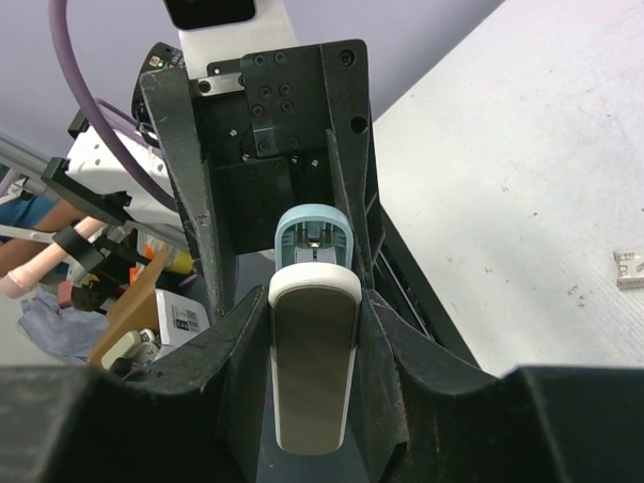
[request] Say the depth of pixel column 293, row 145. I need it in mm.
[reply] Maybe 214 mm.
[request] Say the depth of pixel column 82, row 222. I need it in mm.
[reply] Maybe 800 mm.
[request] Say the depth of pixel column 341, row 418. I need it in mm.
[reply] Maybe 167 mm.
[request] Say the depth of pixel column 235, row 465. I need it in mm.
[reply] Maybe 84 mm.
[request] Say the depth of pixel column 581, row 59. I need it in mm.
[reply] Maybe 509 mm.
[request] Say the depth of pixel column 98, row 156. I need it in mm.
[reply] Maybe 422 mm.
